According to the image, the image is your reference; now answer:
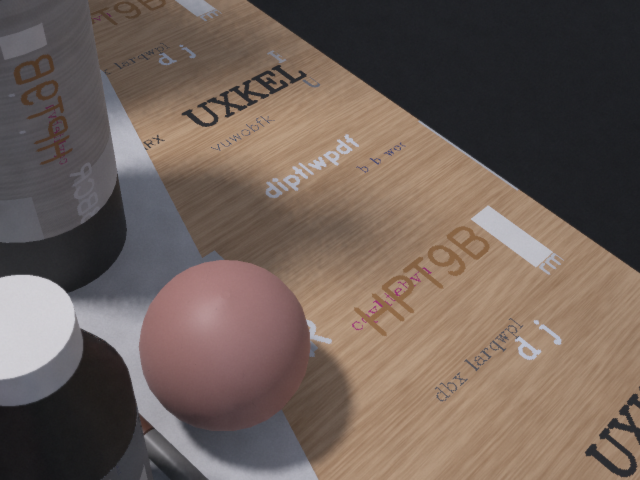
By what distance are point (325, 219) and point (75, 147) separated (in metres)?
0.142

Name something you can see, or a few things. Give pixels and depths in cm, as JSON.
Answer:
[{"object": "ball", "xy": [224, 345], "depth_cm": 25.3}]

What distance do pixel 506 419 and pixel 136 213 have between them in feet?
0.672

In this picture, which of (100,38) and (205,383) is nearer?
(205,383)

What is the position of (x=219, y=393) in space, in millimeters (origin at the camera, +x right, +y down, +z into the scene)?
(-36, 54, 256)

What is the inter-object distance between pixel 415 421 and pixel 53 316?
0.181m

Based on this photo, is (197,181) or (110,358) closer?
(110,358)

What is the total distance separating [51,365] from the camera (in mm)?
171

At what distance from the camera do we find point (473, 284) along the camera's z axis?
0.363 metres

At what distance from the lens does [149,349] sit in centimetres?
26.5

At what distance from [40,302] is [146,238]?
0.181 m

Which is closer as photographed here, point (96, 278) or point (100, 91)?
point (100, 91)

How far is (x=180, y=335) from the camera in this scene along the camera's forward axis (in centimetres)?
25.6

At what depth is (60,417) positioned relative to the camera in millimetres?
184

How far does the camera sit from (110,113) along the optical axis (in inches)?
16.37

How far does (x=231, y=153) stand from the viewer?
40.8 centimetres

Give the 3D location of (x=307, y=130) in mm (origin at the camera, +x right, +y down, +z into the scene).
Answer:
(-7, -64, 426)

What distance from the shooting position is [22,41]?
9.29 inches
